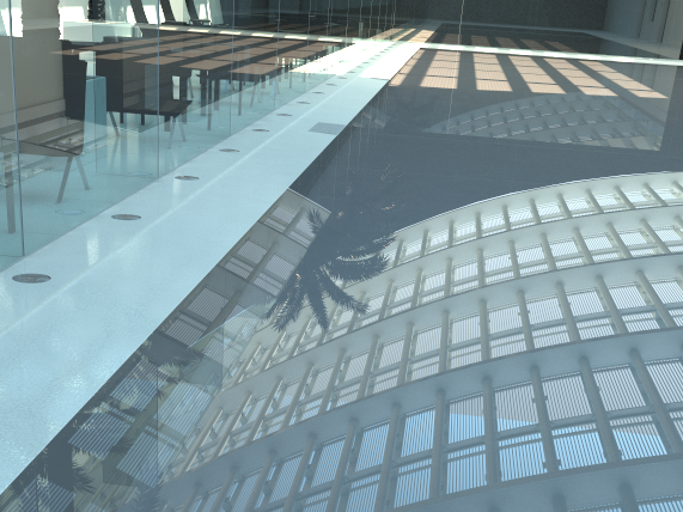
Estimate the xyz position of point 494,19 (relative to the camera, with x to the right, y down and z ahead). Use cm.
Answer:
(490, -738, 3692)

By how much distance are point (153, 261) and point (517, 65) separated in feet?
79.6

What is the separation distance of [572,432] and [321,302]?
1.90 metres

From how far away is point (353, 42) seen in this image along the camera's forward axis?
78.5 feet

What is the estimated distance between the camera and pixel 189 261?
621 cm

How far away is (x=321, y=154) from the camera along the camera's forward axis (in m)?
10.9

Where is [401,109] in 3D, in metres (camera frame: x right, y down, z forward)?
(0.84, -2.01, 15.88)

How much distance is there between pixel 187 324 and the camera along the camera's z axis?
16.5ft

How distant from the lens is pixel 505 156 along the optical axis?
11.7 m

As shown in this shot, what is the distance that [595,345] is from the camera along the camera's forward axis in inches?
204

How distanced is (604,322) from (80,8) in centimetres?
357

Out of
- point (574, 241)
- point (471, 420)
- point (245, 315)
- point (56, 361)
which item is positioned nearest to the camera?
point (471, 420)

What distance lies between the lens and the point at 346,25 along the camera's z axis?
2209 centimetres

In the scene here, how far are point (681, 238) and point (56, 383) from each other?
5.32 meters

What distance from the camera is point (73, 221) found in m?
6.65

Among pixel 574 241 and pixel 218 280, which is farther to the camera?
pixel 574 241

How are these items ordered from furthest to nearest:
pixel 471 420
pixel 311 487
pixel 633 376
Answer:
pixel 633 376 > pixel 471 420 > pixel 311 487

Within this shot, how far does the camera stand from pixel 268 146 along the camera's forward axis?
11.0 metres

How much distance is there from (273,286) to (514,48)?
32.5 m

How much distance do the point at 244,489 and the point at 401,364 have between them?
1.52m

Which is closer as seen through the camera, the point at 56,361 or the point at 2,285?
the point at 56,361

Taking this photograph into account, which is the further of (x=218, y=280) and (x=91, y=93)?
(x=91, y=93)

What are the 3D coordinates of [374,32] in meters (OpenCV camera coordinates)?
(0.83, -5.66, 29.64)
